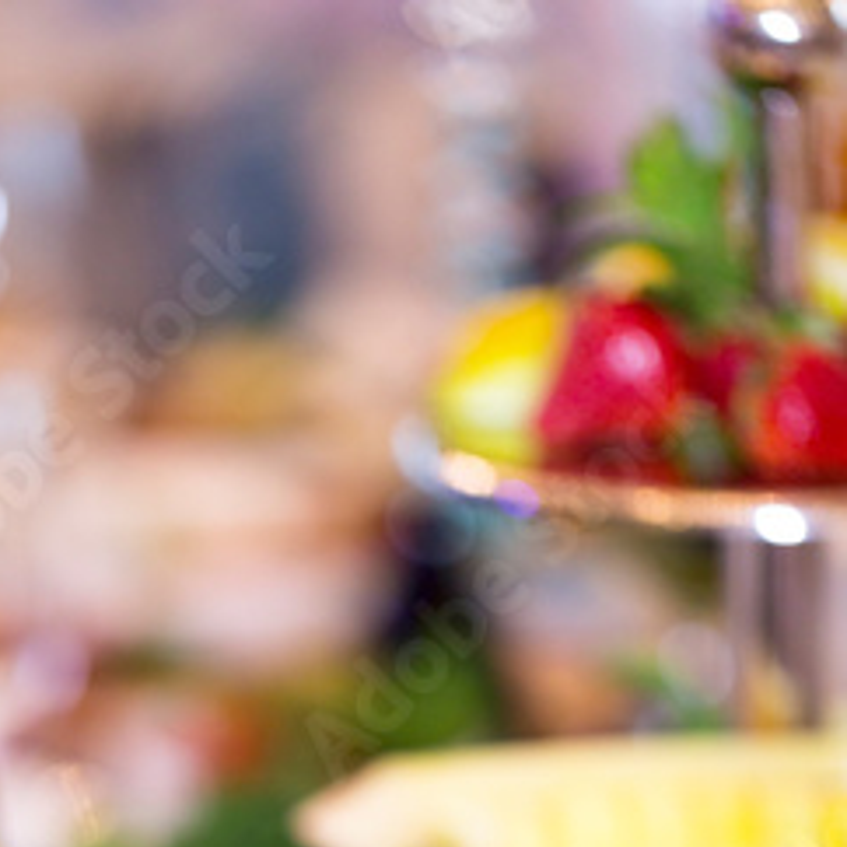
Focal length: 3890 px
Could you estimate how far the green leafy garnish seen at x=691, y=222 is from the camera in meters? No need to be exact.
Its depth is about 0.98 meters.

Depth to the red strawberry seen at x=614, y=386, please. Give it in meters. No need to be exact.
Its depth is about 0.94 meters.

What distance separates the spot at x=656, y=309 from the camera in meters? No need to be exact.
Approximately 0.95 meters.

From the camera, how far is the spot at x=610, y=421 in meters? No need to be exact.
Looks like 0.94 meters.

what is distance of the spot at x=652, y=197 to the camera
Give it in meters. No need to be exact.
I'd say 0.98 meters.

Give me the range from the camera to the spot at x=498, y=414. Give it in meters. No need to be exact.
It's roughly 0.98 meters from the lens.

